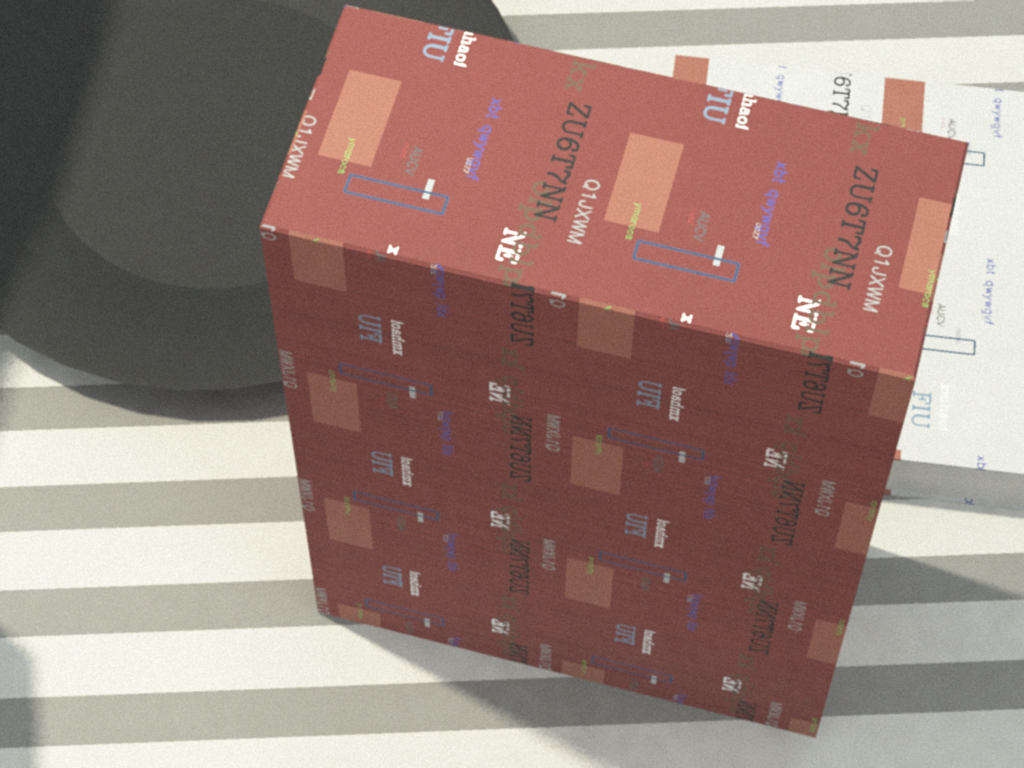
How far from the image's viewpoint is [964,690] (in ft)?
2.44

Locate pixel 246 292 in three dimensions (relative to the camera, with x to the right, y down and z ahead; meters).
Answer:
(-0.083, -0.029, 0.803)

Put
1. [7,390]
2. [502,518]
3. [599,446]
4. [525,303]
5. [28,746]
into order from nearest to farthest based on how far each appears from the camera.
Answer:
[525,303], [599,446], [502,518], [28,746], [7,390]

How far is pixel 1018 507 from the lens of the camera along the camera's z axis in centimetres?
77.1

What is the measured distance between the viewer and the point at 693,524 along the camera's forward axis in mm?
641

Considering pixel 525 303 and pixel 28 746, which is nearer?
pixel 525 303

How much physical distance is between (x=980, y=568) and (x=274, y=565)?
8.28 inches

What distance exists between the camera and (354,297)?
1.935 ft

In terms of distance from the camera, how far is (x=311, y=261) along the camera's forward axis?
581 mm

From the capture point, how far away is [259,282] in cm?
80.6

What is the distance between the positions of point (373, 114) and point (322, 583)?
7.46 inches

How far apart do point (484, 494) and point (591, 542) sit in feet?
0.10

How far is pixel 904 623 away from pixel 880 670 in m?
0.02

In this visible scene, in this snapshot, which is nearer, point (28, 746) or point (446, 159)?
point (446, 159)

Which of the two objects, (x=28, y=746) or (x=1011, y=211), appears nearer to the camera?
(x=28, y=746)

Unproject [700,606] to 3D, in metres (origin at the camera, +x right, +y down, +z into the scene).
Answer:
(0.050, 0.059, 0.680)

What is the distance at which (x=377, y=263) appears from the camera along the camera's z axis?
574 millimetres

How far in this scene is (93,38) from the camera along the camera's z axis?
0.85m

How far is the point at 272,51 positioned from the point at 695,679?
0.27 m

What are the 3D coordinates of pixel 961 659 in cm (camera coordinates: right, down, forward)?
(13.1, 8.0, 74.7)

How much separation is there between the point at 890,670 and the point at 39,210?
30.4 centimetres

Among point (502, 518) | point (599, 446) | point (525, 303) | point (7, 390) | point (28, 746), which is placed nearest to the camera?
point (525, 303)

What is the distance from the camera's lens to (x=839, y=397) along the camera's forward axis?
0.57m
